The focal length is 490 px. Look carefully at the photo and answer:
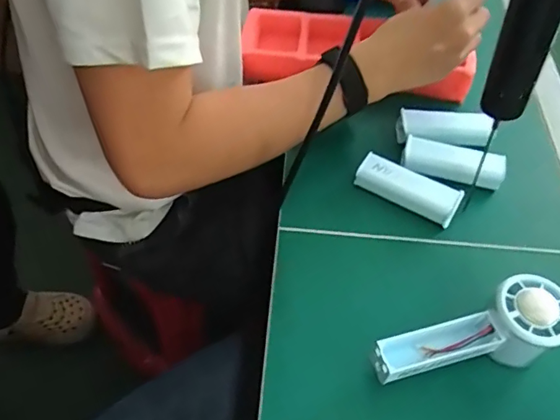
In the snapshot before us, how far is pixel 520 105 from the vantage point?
364 mm

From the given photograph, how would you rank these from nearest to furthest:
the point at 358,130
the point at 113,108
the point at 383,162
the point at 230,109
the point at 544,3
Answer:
1. the point at 544,3
2. the point at 113,108
3. the point at 230,109
4. the point at 383,162
5. the point at 358,130

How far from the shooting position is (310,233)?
464 millimetres

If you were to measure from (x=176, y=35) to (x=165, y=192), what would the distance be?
17.1cm

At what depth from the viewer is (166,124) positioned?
40.4 centimetres

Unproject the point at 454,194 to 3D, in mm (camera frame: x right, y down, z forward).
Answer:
(169, -15, 470)

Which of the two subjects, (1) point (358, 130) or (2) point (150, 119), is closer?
(2) point (150, 119)

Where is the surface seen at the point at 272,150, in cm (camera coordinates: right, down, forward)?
(-0.7, -5.7, 47.2)

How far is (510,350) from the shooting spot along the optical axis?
39.9 centimetres

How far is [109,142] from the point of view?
396 mm

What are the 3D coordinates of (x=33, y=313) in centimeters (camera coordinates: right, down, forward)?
(-57.4, 24.0, 113.1)

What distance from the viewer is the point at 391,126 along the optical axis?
56.9 centimetres

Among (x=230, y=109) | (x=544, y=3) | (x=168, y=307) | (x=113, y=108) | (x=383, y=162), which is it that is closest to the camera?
(x=544, y=3)

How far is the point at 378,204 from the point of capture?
0.498 metres

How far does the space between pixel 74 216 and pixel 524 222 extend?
537mm

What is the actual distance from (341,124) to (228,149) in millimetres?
167

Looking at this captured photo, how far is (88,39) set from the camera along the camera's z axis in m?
0.349

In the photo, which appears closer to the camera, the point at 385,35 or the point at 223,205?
the point at 385,35

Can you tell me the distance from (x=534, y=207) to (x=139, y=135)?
1.285 ft

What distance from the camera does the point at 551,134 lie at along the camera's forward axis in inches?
19.76

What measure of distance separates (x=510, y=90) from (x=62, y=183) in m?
0.478

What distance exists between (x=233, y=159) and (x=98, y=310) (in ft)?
2.760

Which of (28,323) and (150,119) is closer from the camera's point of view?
(150,119)
